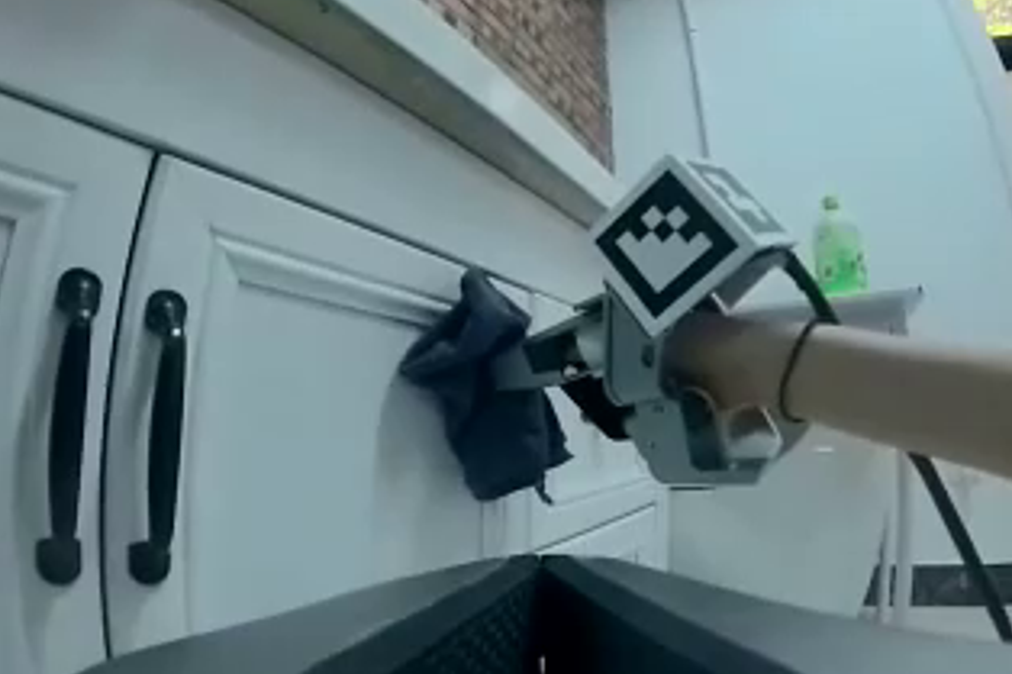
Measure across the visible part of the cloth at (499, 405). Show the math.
Physical size ~ 13.1 cm
Opposite edges: (446, 313), (543, 480)
Size in the image = sqrt((543 - 446)**2 + (480 - 313)**2) = 193 px
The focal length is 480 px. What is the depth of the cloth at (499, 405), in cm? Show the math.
Depth = focal length * physical size / size in the image = 480 * 13.1 / 193 = 32.6 cm
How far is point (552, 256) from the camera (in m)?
0.450
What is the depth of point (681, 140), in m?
1.646
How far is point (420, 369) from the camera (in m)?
0.296
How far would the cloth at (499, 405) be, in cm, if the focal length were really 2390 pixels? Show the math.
Depth = focal length * physical size / size in the image = 2390 * 13.1 / 193 = 162.2 cm
